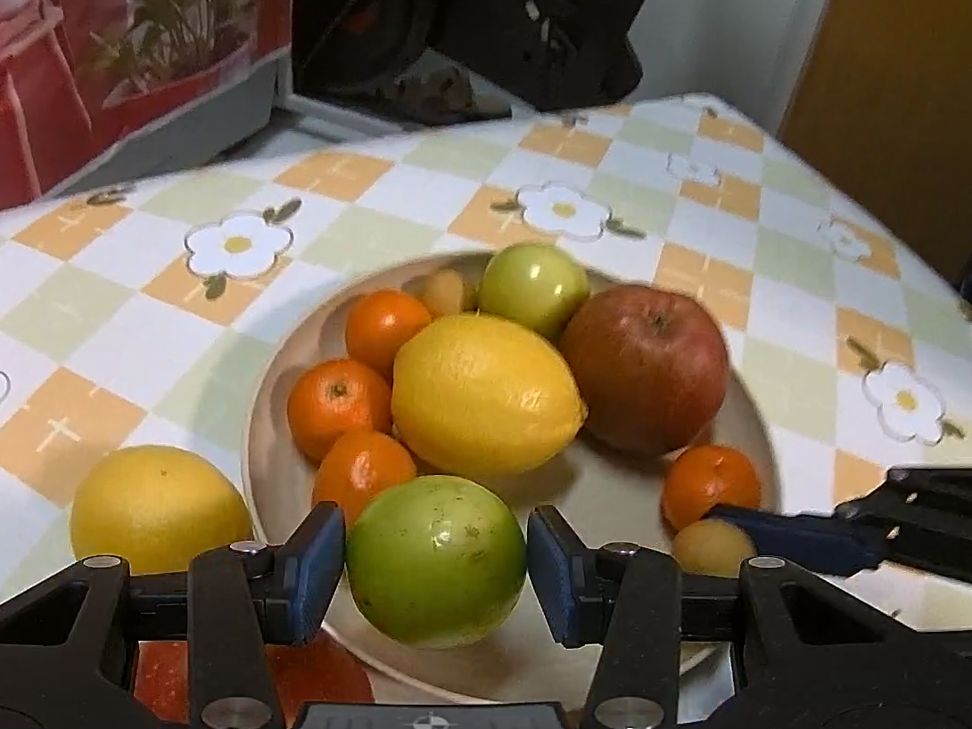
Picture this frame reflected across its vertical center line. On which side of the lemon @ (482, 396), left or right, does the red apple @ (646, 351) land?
left
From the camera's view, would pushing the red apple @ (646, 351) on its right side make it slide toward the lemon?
yes
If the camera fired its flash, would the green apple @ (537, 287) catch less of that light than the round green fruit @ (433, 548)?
yes
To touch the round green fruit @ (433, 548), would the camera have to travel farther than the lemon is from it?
no
